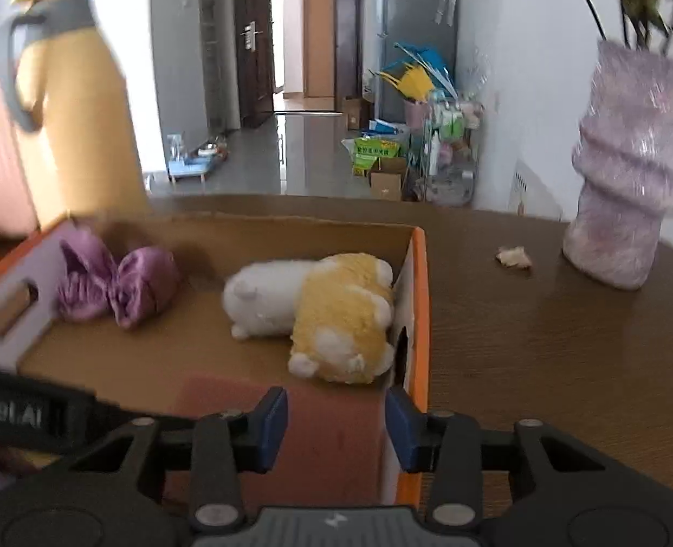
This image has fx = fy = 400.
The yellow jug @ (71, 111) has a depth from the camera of 298 millimeters.
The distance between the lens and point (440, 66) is 2020 millimeters.
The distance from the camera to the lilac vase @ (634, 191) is 281 millimeters.
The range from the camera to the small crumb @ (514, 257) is 366 millimeters.
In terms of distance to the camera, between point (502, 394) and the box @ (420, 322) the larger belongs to point (502, 394).
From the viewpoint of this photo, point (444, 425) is 92 millimeters away.
